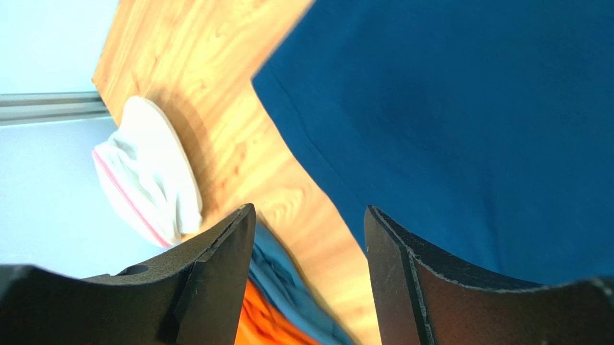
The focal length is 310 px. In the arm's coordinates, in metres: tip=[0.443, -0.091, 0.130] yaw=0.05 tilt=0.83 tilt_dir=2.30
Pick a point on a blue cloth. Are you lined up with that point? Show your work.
Blue cloth: at (274, 274)
Where the gripper would land if lowered straight down: (396, 168)
Gap right in the picture ≈ -0.111 m
Gap up in the picture ≈ -0.125 m
Picture right, in the arm's axes = (cos(yaw), sin(yaw)) = (cos(0.05), sin(0.05)) = (0.999, 0.050)
Picture up, in the arm's axes = (-sin(yaw), cos(yaw)) = (-0.050, 0.999)
Move = gap right × picture right + gap up × picture up = -0.111 × (0.999, 0.050) + (-0.125) × (-0.050, 0.999) = (-0.105, -0.130) m
New position = tip + move = (0.443, -0.091) + (-0.105, -0.130) = (0.338, -0.221) m
Distance to move = √((-0.105)² + (-0.130)²) = 0.167 m
Lined up (within 0.02 m)? 0.167 ≥ 0.02, so no
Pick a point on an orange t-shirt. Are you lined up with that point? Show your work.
Orange t-shirt: at (265, 328)
Where the gripper would land if lowered straight down: (396, 168)
Gap right in the picture ≈ -0.099 m
Gap up in the picture ≈ -0.164 m
Picture right, in the arm's axes = (cos(yaw), sin(yaw)) = (cos(0.05), sin(0.05)) = (0.999, 0.050)
Picture up, in the arm's axes = (-sin(yaw), cos(yaw)) = (-0.050, 0.999)
Move = gap right × picture right + gap up × picture up = -0.099 × (0.999, 0.050) + (-0.164) × (-0.050, 0.999) = (-0.091, -0.169) m
New position = tip + move = (0.443, -0.091) + (-0.091, -0.169) = (0.352, -0.260) m
Distance to move = √((-0.091)² + (-0.169)²) = 0.192 m
Lined up (within 0.02 m)? 0.192 ≥ 0.02, so no
